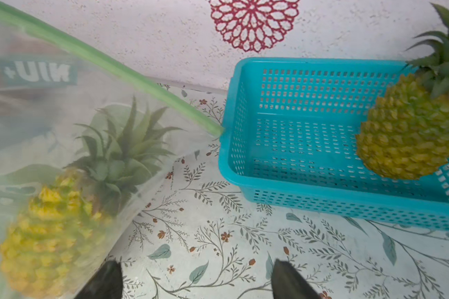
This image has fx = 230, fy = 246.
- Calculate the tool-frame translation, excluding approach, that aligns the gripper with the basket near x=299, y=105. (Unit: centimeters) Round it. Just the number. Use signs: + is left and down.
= -20, 6
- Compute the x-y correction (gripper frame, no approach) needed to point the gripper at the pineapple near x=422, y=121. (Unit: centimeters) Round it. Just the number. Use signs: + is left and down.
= -28, 2
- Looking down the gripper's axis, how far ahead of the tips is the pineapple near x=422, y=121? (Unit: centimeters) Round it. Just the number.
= 21
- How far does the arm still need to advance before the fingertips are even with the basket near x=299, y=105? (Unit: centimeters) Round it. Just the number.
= 39
